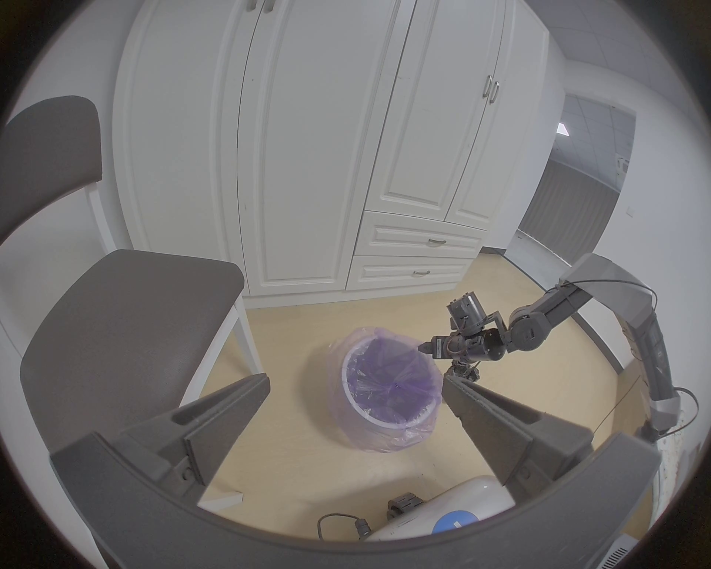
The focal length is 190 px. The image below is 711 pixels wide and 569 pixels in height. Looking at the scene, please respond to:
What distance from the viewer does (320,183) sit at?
1.737ft

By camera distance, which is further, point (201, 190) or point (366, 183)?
point (366, 183)

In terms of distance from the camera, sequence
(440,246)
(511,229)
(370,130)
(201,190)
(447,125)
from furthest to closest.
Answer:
(511,229)
(440,246)
(447,125)
(370,130)
(201,190)

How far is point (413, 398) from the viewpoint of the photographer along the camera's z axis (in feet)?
1.339

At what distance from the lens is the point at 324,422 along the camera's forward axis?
0.484m

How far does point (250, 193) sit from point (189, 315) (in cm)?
42.7

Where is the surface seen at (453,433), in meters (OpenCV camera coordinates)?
(0.331, 0.498, 0.502)

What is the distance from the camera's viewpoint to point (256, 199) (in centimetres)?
49.2

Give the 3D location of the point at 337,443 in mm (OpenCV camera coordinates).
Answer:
(-52, 442, 442)

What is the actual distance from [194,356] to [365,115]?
653mm

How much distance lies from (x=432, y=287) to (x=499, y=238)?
1.686 metres

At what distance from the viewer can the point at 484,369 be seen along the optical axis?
0.733 metres

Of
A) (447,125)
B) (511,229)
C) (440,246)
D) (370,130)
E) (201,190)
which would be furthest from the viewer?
(511,229)

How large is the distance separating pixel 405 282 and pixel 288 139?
80.5 centimetres

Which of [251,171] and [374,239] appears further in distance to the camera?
[374,239]

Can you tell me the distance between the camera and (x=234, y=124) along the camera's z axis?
34.0 centimetres

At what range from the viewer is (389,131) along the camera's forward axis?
0.481 m

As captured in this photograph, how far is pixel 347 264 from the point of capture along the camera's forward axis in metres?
0.771

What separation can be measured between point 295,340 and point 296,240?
366 mm

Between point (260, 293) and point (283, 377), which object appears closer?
point (283, 377)

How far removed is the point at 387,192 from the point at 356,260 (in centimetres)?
29.0

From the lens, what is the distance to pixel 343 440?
0.453 meters

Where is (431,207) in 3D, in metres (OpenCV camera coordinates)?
(0.311, -0.322, 0.721)
